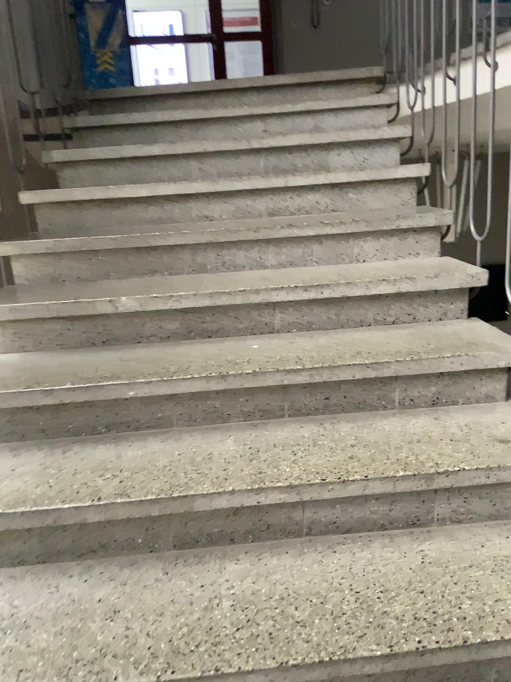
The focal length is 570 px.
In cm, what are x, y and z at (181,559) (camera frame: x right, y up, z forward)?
(-16, -50, 126)

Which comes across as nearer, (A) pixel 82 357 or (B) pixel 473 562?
(B) pixel 473 562

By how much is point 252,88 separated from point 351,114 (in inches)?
22.4

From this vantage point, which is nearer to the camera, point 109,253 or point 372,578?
point 372,578

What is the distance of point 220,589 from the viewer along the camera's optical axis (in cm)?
116

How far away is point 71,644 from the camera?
105 centimetres

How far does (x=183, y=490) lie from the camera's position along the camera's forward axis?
1.25m

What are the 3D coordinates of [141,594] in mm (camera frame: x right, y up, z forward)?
(-233, -534, 1161)

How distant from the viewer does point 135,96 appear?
2.97m

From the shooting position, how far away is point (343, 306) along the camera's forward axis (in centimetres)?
178

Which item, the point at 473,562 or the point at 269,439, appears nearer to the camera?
the point at 473,562

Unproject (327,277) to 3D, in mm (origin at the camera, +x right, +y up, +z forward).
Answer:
(226, 175, 1754)

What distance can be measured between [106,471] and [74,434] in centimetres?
23

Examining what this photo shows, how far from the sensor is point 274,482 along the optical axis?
1257 millimetres

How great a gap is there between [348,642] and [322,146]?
80.4 inches

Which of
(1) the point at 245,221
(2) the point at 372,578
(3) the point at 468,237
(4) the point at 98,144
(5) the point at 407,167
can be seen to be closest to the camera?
(2) the point at 372,578

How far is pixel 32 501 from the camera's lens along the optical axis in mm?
1246

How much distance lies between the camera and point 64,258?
2078 mm

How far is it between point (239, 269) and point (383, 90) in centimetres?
136

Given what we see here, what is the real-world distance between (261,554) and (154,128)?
2.21 m

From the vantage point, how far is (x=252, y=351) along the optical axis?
1.62 meters

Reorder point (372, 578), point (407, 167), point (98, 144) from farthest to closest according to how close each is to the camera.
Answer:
point (98, 144) → point (407, 167) → point (372, 578)

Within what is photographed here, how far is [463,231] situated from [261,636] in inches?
56.2
